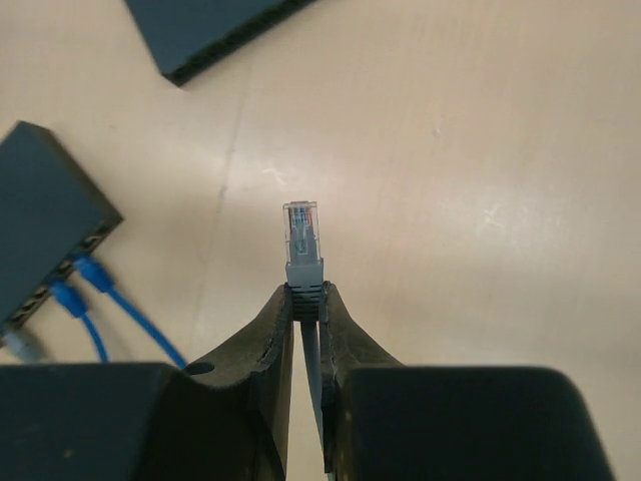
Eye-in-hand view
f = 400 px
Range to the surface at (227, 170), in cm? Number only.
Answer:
29.4
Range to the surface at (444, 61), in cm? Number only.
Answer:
26.9
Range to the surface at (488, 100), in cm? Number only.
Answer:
26.4
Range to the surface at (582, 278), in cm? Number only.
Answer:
25.5
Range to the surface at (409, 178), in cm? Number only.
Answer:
27.3
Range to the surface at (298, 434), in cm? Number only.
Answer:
28.7
